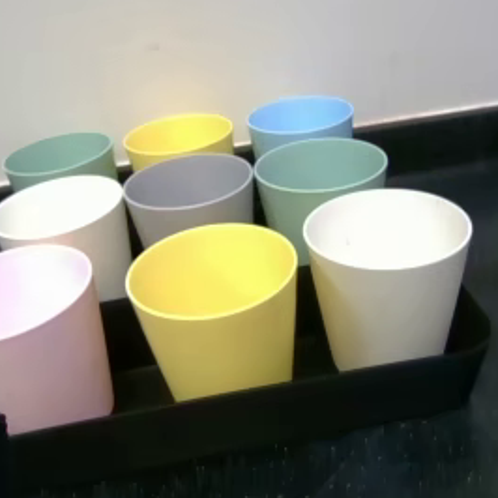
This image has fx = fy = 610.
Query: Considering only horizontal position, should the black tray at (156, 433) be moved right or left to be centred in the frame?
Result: right
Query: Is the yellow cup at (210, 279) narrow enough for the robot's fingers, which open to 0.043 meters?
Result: No.
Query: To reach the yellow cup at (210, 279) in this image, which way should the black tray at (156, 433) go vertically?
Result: up
